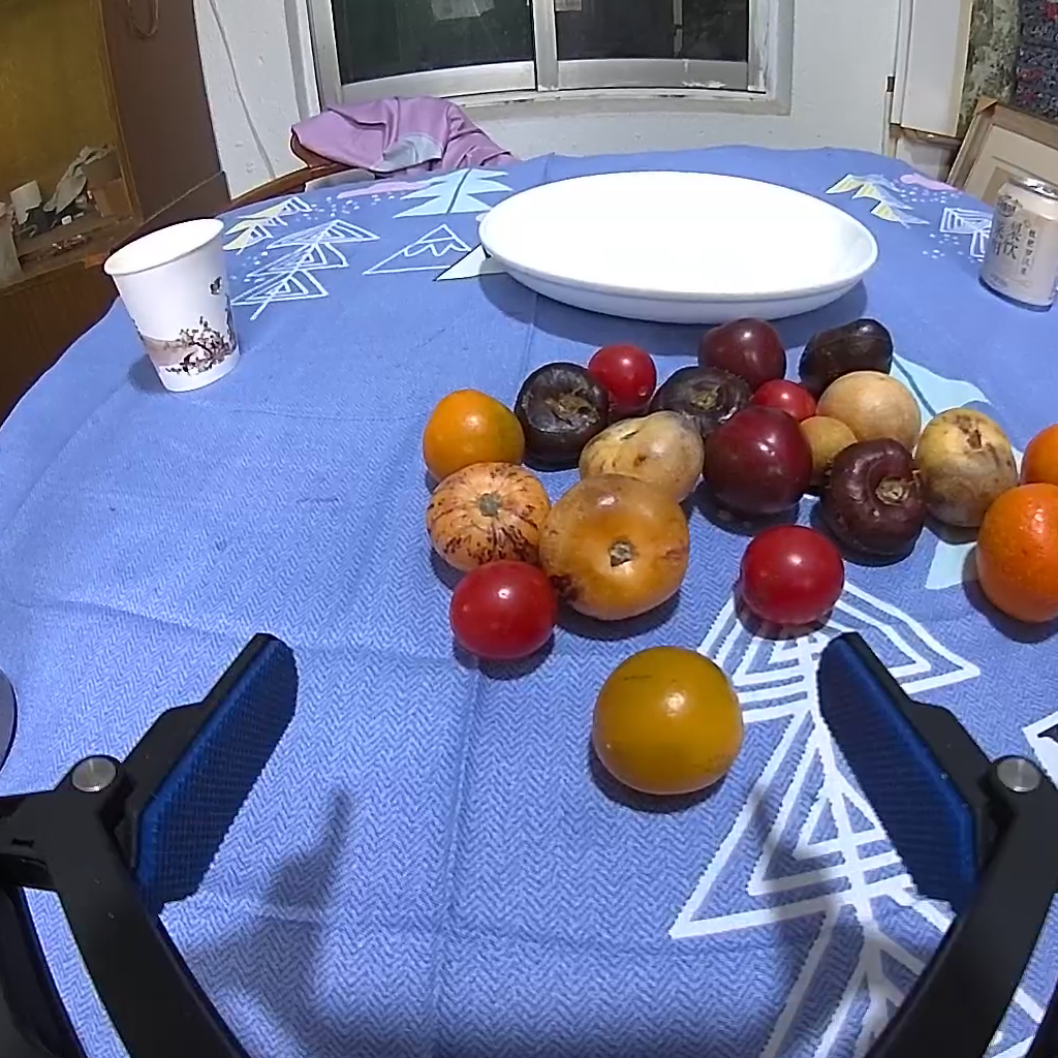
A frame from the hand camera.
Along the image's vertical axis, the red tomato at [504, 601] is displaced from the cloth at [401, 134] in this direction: down.
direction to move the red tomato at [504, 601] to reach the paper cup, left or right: left
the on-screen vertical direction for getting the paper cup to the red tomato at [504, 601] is down
